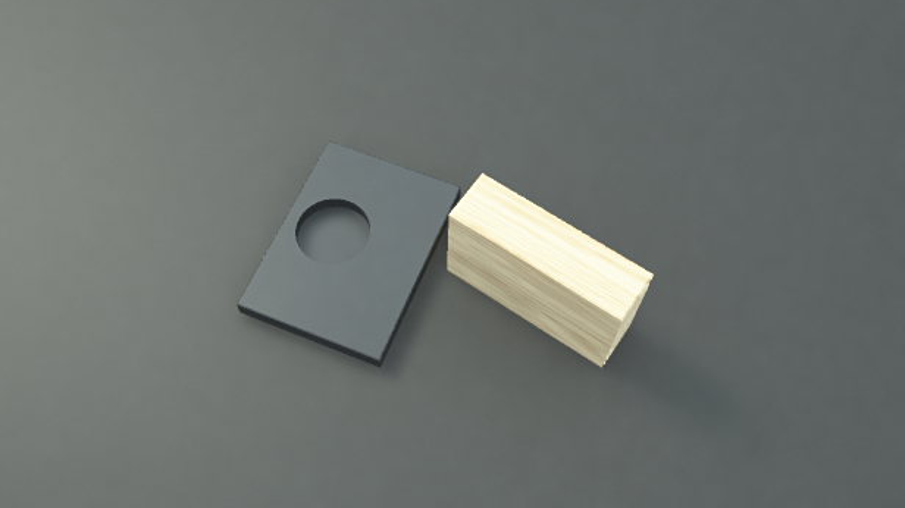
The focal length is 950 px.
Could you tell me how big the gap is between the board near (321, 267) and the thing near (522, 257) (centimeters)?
roughly 0.8 cm
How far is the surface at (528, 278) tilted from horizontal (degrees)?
roughly 90 degrees
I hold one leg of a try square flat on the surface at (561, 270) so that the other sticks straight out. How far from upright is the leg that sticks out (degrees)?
roughly 1 degree
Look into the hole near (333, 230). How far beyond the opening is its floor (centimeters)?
roughly 0.7 cm
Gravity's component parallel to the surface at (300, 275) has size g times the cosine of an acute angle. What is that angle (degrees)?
roughly 90 degrees
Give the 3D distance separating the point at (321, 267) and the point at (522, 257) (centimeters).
roughly 9.2 cm
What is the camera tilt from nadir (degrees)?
roughly 27 degrees
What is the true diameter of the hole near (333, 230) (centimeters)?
roughly 3.2 cm
